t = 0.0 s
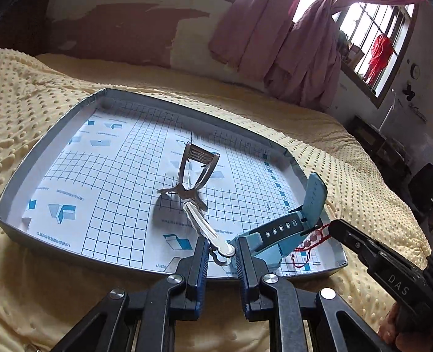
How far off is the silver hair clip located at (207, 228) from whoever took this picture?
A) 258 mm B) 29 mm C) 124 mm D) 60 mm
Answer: C
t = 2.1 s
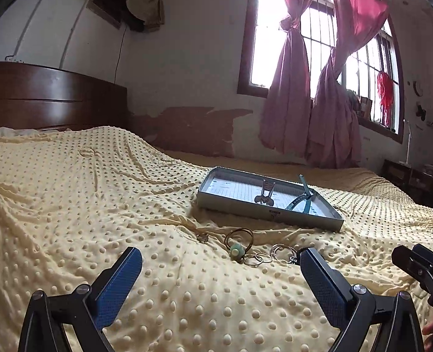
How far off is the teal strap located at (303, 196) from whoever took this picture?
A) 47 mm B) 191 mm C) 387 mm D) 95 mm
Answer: C
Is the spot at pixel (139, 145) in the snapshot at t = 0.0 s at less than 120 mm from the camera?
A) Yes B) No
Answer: B
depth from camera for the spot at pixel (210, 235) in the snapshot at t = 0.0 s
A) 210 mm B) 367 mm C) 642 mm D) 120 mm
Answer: D
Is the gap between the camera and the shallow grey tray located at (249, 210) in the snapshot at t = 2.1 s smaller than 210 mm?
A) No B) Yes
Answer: A
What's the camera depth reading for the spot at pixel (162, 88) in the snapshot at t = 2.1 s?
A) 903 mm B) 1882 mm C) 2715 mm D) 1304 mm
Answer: D
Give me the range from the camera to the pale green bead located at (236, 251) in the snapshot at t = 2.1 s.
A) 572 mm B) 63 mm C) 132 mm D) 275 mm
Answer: D
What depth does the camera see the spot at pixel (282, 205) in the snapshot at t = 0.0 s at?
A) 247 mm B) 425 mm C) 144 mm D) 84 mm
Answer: A
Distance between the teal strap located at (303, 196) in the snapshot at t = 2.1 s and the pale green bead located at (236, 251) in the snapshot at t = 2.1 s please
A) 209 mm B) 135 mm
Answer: A
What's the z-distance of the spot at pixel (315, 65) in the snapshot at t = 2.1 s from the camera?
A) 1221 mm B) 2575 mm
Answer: A
